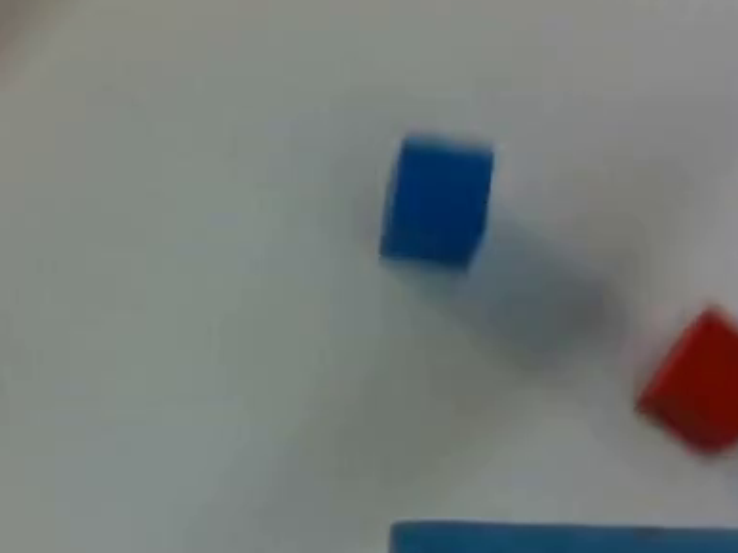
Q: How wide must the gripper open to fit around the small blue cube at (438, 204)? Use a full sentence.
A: To grasp the small blue cube at (438, 204), the gripper must open about 3.1 centimetres.
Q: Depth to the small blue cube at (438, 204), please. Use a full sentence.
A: The small blue cube at (438, 204) has a depth from the camera of 36.1 centimetres.
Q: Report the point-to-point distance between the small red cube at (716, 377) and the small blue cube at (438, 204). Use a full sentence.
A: The distance of the small red cube at (716, 377) from the small blue cube at (438, 204) is about 9.8 centimetres.
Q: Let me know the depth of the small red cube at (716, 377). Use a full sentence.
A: The picture puts the small red cube at (716, 377) at a depth of 34.9 centimetres.
